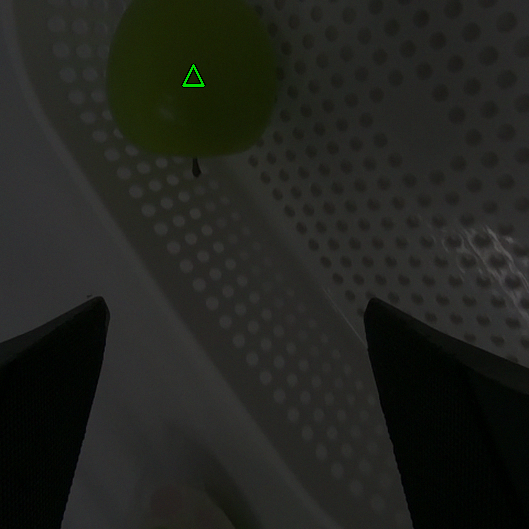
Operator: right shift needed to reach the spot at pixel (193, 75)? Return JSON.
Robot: {"value": false}
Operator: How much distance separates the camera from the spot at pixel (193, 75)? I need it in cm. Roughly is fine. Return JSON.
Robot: {"value_cm": 17}
